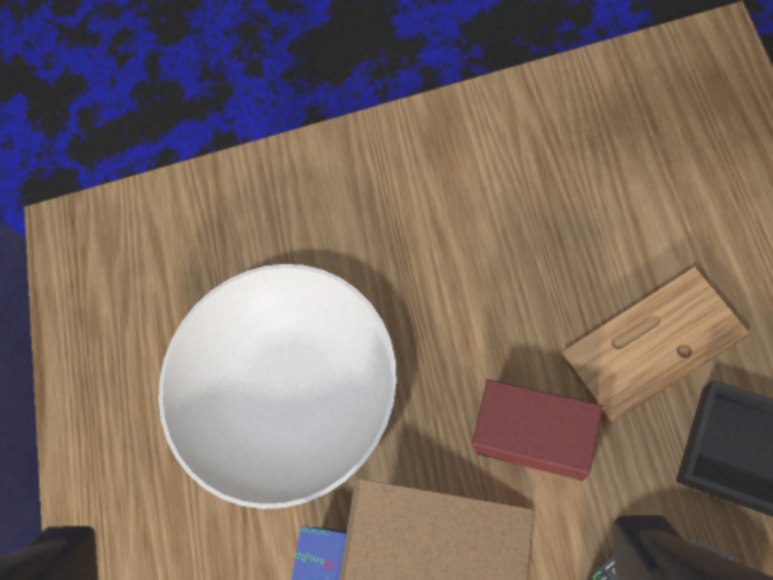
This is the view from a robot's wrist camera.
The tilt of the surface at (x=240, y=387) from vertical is 88 deg.
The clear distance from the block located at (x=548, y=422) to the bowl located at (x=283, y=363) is 5.9 centimeters.
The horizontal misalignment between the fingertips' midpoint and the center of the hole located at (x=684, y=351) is 18.7 centimeters.
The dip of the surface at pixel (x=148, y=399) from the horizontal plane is 0 deg.
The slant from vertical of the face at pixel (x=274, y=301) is 48 deg.
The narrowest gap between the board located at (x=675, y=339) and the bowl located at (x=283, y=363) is 11.6 centimeters.
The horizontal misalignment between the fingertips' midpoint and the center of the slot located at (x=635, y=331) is 17.6 centimeters.
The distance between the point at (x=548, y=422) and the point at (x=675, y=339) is 12.0 centimeters.
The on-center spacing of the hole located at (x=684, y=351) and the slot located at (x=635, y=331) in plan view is 3.4 centimeters.
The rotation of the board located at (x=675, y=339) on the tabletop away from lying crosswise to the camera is 31 deg.
